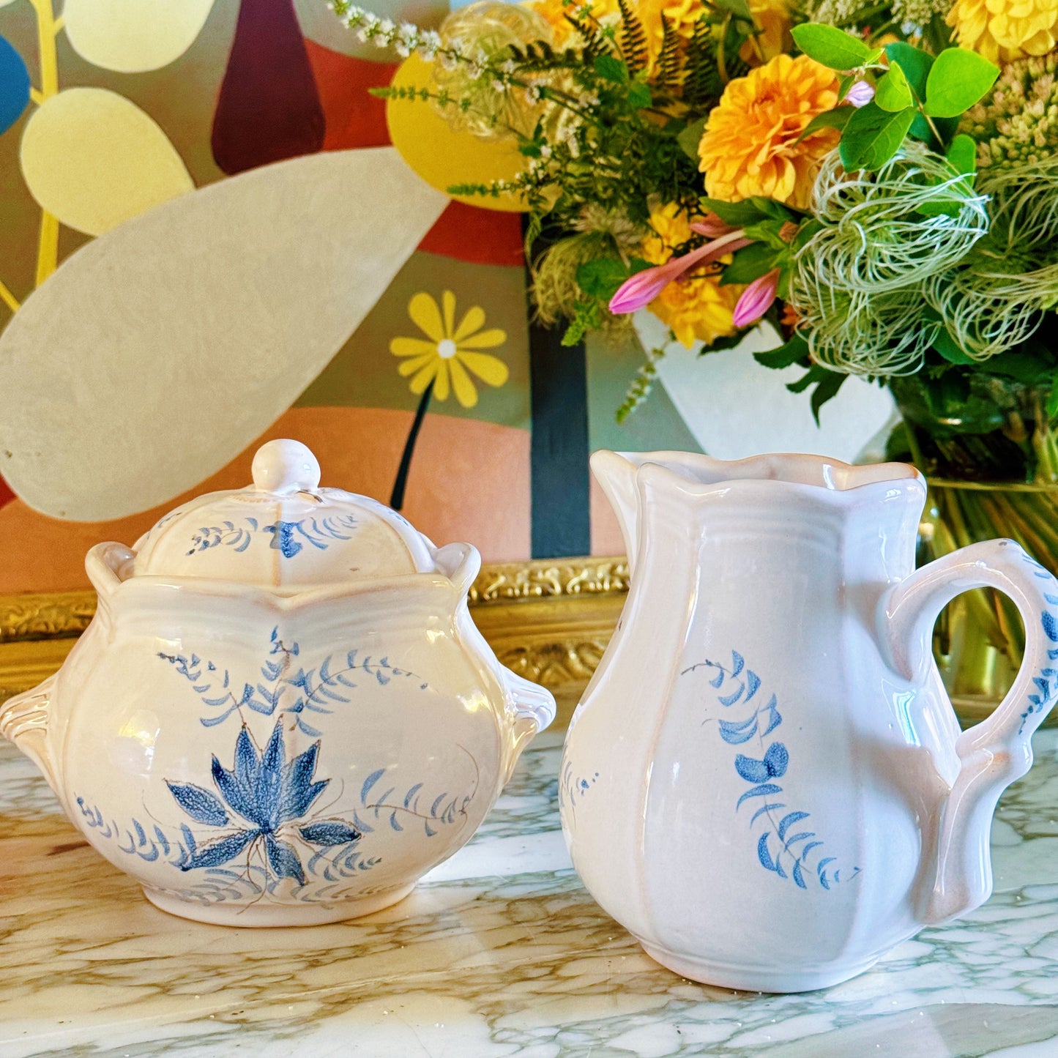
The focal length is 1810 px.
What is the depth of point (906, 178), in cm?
56.1
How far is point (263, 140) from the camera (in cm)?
72.2
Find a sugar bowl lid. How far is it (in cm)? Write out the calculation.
Pixel: (282, 531)
Endpoints: (137, 542), (420, 534)
Size in pixels = √((420 − 137)² + (542 − 534)²) = 283 px
True size ≈ 8.2 cm
Distance from the camera = focal length × true size / size in pixels = 1810 × 8.2 / 283 = 52.4 cm
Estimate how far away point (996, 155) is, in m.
0.58
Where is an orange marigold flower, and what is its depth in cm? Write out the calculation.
Pixel: (769, 132)
Endpoints: (724, 200), (816, 62)
Size in pixels = √((816 − 724)² + (200 − 62)²) = 166 px
True size ≈ 5.3 cm
Distance from the camera = focal length × true size / size in pixels = 1810 × 5.3 / 166 = 57.8 cm
